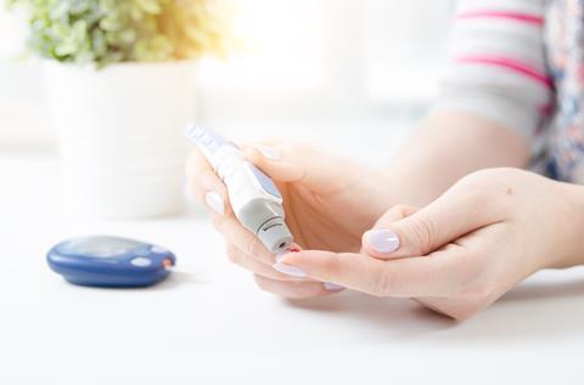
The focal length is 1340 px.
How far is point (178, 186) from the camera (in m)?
1.04
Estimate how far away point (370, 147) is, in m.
1.26
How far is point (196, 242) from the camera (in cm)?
94.7
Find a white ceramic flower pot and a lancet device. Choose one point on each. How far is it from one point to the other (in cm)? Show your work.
White ceramic flower pot: at (122, 136), depth ≈ 100.0 cm
Lancet device: at (246, 188), depth ≈ 76.0 cm
Offset across the image ≈ 10.8 cm
Depth offset = 100.0 - 76.0 = 24.0 cm
Total distance = √(offset across the image² + depth offset²) = √(10.8² + 24.0²) = 26.3 cm
